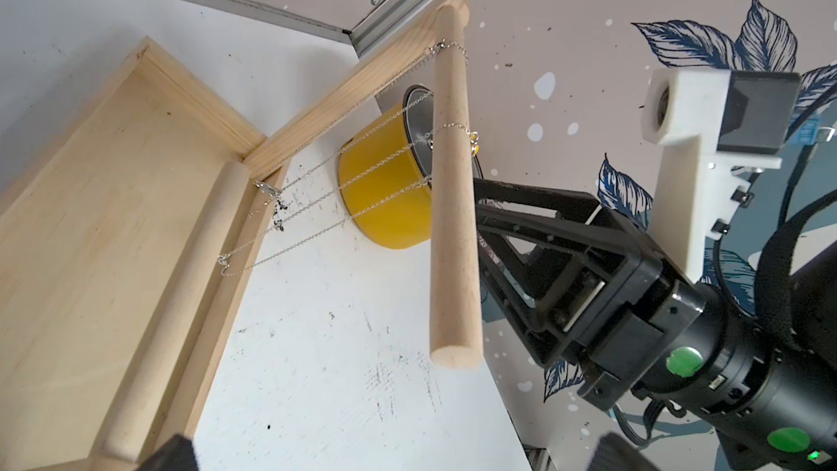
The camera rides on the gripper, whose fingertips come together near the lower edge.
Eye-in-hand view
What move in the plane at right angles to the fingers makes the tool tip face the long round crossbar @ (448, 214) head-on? 21 mm right, 18 mm up
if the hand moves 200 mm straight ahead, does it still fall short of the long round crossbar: no
